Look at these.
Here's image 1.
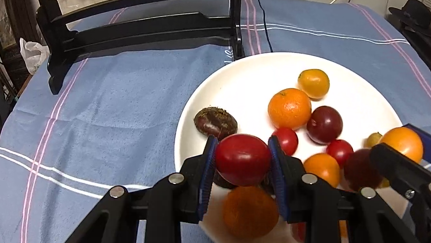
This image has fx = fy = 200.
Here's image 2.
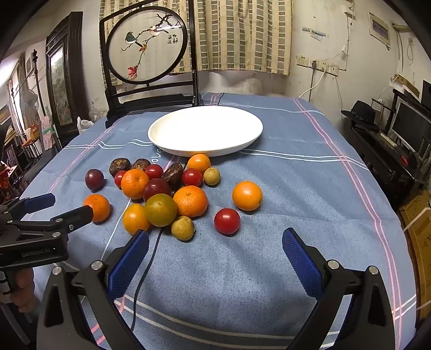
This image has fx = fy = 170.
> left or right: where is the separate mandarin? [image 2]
Left.
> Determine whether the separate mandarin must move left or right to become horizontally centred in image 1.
Left.
